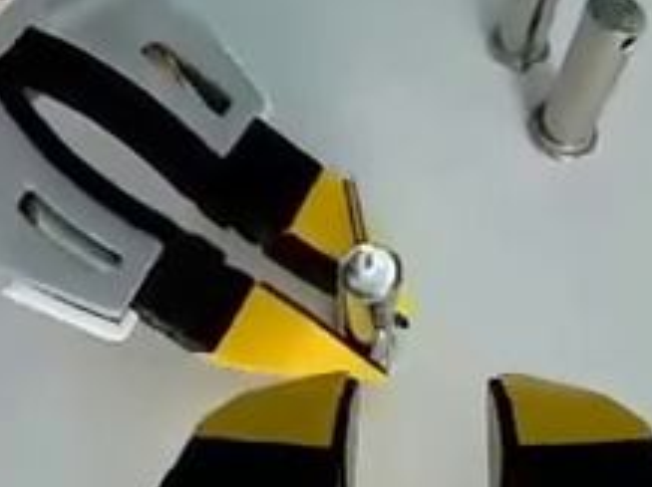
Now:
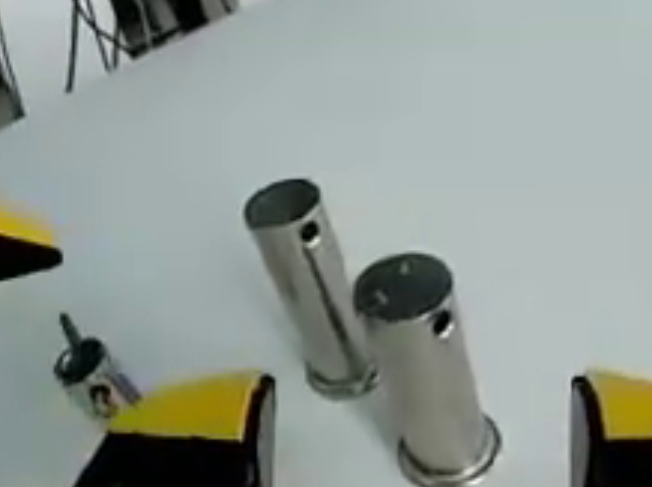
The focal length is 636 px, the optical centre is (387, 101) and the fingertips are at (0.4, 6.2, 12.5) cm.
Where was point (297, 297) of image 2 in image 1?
out of view
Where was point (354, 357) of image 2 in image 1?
[532, 41]
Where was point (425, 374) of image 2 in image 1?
[599, 68]
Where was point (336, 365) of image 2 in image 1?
[517, 41]
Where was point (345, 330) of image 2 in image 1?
[538, 22]
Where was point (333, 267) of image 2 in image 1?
out of view
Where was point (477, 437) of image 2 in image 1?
[586, 133]
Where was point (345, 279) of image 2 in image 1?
out of view
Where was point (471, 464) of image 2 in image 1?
[571, 145]
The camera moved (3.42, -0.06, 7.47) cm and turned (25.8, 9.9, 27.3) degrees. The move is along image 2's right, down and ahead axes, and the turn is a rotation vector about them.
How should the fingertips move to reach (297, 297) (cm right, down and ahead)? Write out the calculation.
Same point in image 1: out of view, so can't triangulate
Estimated depth ≈ 15.2 cm
Right of the camera ≈ -2.2 cm
Down from the camera ≈ 4.9 cm
Offset = (right, down, depth) - fingertips = (-2.2, 4.9, 15.2) - (0.4, 6.2, 12.5) = (-2.6, -1.3, 2.7) cm
Is that point where the fingertips would close? no
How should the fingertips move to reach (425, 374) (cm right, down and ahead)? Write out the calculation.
Same point in image 1: (599, 68)
Lens distortion: large, but it has little effect on this depth
With the camera's turn undone = (599, 68) rotated by (-25.8, -9.9, -27.3) degrees = (522, 280)
Disparity in x = 522 - 425 = 97 px
Pixels from centre = 522 - 387 = 135 px
Depth = (focal length · move right - pixels from centre · move ahead) / disparity = (636 · 3.42 - 135 · 7.47) / 97 = (2175.12 - 1008.45) / 97 = 1166.67 / 97 = 12.0 cm
Right of the camera ≈ 0.8 cm
Down from the camera ≈ 5.6 cm
Offset = (right, down, depth) - fingertips = (0.8, 5.6, 12.0) - (0.4, 6.2, 12.5) = (0.4, -0.6, -0.5) cm
Is that point where the fingertips would close? yes
